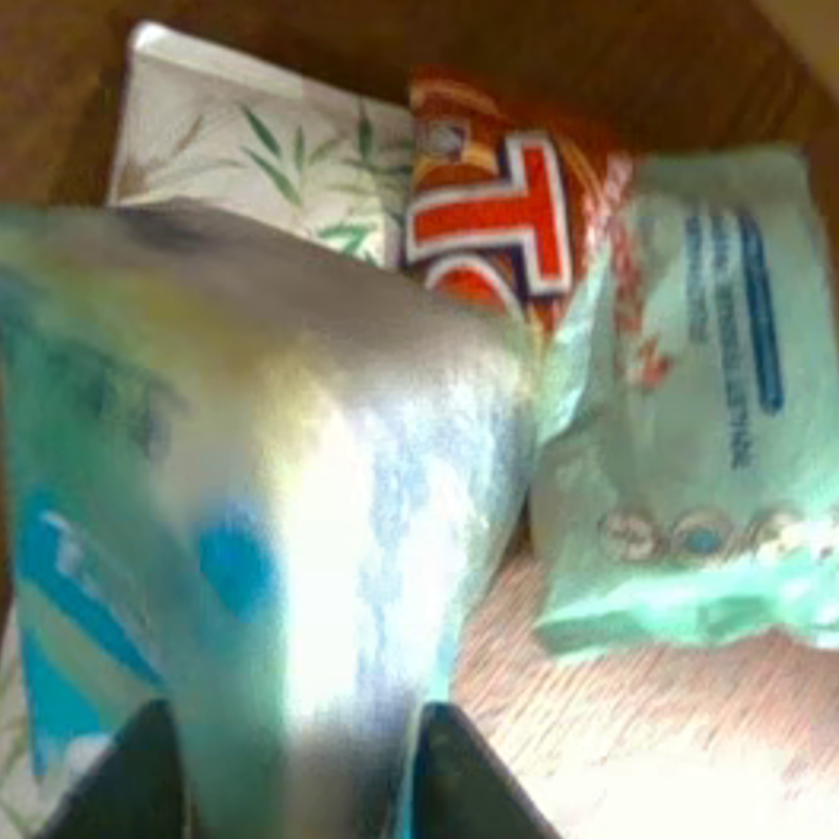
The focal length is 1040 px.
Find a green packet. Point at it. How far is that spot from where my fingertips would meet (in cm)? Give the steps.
Where the fingertips would meet: pixel (290, 756), depth ≈ 9.5 cm
Green packet: pixel (694, 503), depth ≈ 21.4 cm
Ahead = object depth - fingertip depth = 21.4 - 9.5 = 11.9 cm
Right of the fingertips ≈ 8.4 cm
Down from the fingertips ≈ -0.9 cm
Total distance = √(ahead² + right² + down²) = √(11.9² + 8.4² + (-0.9)²) = 14.6 cm
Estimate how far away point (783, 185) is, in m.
0.239
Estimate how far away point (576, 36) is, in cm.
27.7
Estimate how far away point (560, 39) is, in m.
0.275
